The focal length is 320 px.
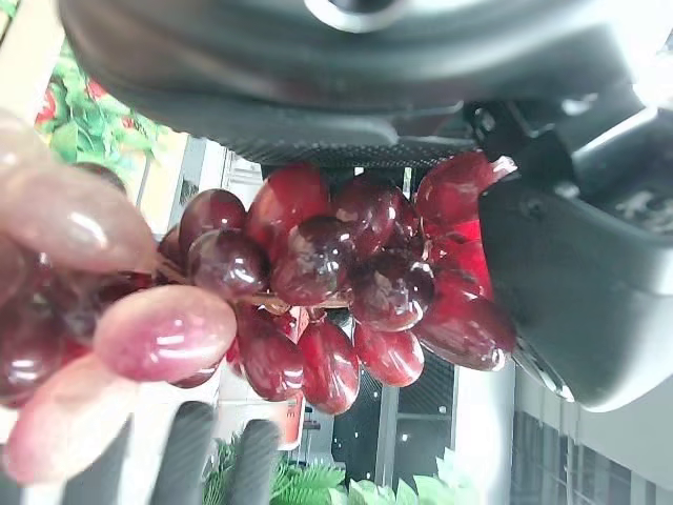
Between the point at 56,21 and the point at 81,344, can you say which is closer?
the point at 81,344

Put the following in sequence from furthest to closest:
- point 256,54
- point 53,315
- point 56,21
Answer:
point 56,21
point 53,315
point 256,54

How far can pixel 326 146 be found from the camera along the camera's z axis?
0.209 feet

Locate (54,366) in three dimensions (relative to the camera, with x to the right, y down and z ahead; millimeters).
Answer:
(-58, 20, 61)

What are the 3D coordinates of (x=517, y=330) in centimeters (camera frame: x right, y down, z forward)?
(3.4, 1.4, 6.6)

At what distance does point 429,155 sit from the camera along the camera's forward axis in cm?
7.0

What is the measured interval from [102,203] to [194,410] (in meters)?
0.051

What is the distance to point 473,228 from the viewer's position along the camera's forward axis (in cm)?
7.8

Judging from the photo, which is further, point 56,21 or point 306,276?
point 56,21

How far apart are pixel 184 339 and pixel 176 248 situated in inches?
1.13

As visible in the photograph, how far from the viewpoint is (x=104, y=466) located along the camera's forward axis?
0.069 m

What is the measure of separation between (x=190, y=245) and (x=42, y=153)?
42mm

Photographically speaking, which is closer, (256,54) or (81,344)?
(256,54)

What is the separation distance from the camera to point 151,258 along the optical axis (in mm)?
70

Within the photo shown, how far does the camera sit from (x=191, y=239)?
7.8 cm

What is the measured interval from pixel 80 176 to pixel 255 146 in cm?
3.5

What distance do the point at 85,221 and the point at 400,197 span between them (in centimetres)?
6.5

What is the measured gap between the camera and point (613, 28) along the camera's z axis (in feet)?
0.117

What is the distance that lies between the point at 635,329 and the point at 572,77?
1.45 inches

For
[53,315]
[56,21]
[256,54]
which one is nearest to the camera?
[256,54]

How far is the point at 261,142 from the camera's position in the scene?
6.1 cm

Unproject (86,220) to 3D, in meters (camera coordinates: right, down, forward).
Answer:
(-0.051, -0.008, 0.060)

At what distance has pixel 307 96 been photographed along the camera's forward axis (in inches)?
1.81
